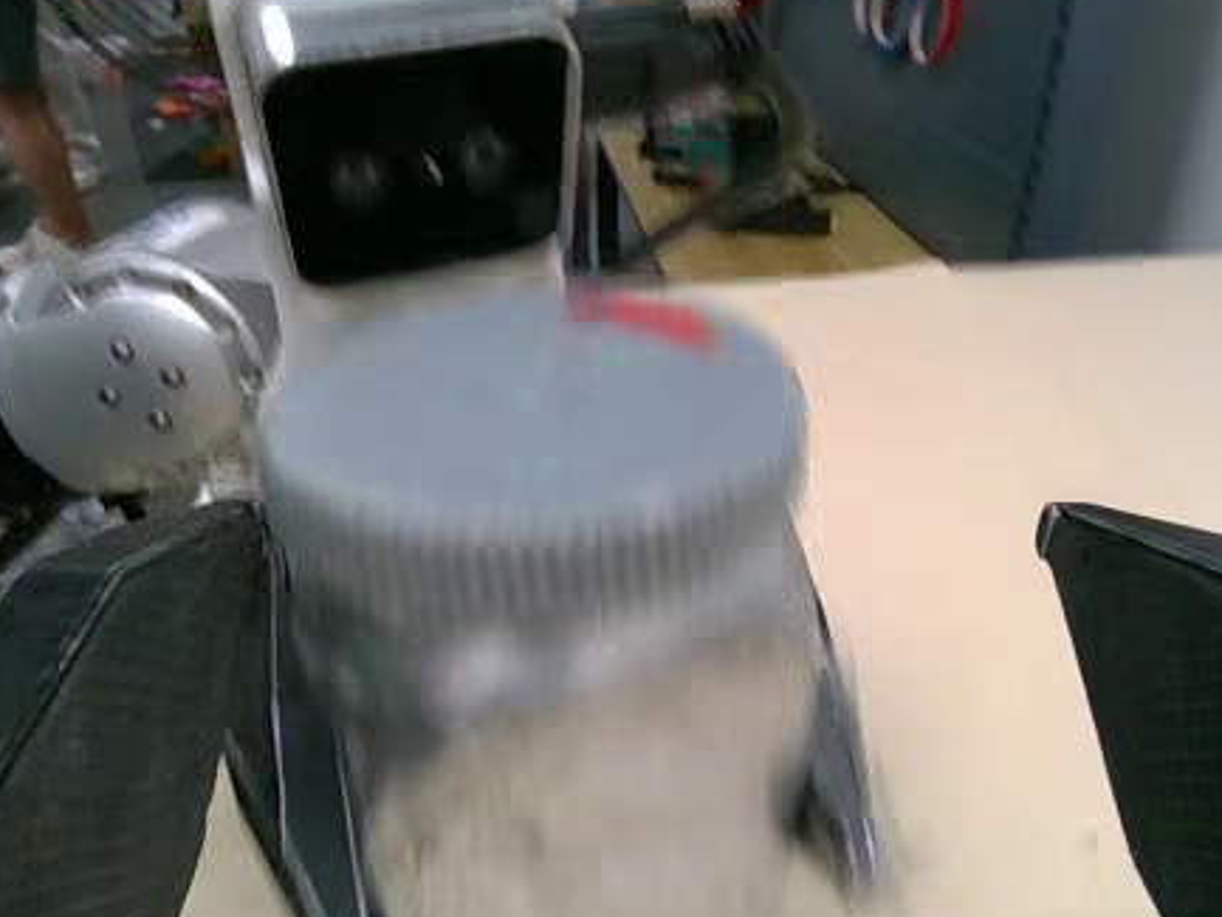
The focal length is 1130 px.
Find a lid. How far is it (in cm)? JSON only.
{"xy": [410, 503], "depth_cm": 8.1}
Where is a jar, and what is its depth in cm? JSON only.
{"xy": [529, 489], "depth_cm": 8.1}
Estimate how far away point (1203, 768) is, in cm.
7.7
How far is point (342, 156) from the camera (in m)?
0.147
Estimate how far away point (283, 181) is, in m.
0.147
